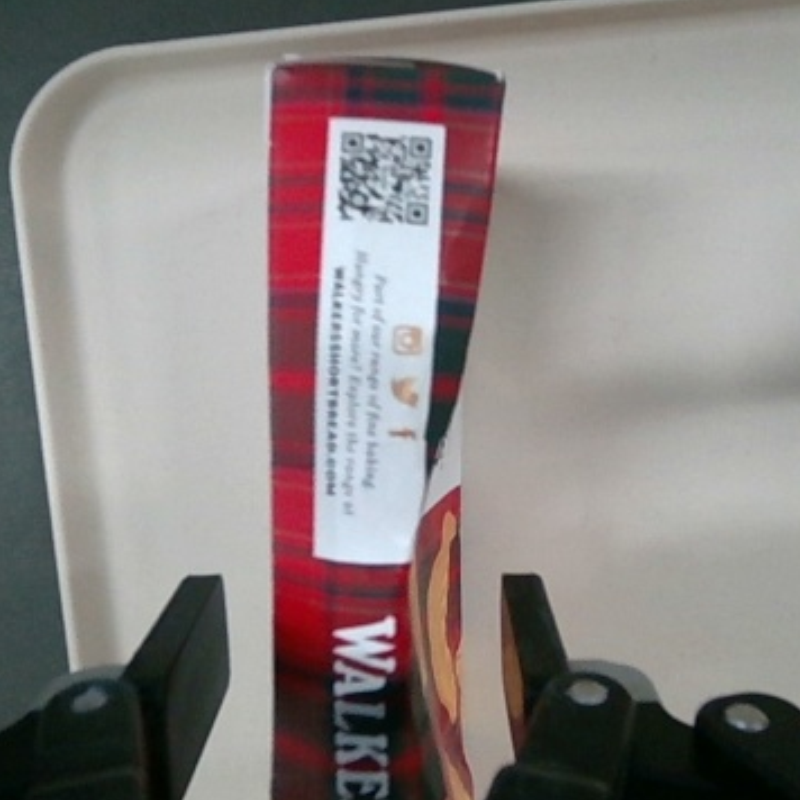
You're trying to reach the tray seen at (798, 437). Move left or right?
[A] left
[B] right

B

How far does the TCP still need to travel forward to reach the level of the tray?
[A] 1 inch
[B] 4 inches
[C] 2 inches

B

